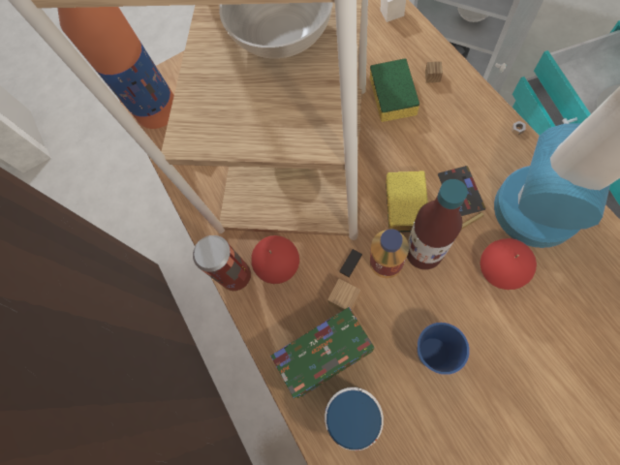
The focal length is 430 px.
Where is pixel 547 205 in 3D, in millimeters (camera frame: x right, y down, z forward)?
(318, -36, 578)

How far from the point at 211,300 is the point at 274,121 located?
1148 mm

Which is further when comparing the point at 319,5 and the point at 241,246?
the point at 241,246

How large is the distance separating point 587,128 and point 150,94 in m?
0.666

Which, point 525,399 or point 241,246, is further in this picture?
point 241,246

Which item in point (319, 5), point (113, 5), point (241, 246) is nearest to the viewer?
point (113, 5)

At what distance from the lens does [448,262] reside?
27.17 inches

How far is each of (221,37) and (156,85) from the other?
0.241 metres

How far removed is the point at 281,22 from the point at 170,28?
1.723 meters

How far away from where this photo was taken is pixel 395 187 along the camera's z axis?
708mm

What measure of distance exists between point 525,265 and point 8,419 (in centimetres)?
72.3

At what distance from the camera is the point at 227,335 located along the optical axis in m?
1.510

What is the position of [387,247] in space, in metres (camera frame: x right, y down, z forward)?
(0.105, 0.021, 0.590)

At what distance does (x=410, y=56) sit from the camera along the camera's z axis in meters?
0.832

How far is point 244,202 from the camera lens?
2.457 feet

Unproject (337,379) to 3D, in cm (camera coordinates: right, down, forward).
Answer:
(4.1, 22.0, 64.8)

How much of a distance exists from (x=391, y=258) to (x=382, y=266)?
0.105 ft

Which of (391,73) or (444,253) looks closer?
(444,253)

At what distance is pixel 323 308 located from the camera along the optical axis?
686 millimetres

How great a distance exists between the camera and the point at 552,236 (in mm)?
651

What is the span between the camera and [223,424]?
131.3 centimetres

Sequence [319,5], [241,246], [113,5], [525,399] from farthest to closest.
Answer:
[241,246] > [525,399] > [319,5] > [113,5]

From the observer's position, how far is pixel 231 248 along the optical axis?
1.992 ft
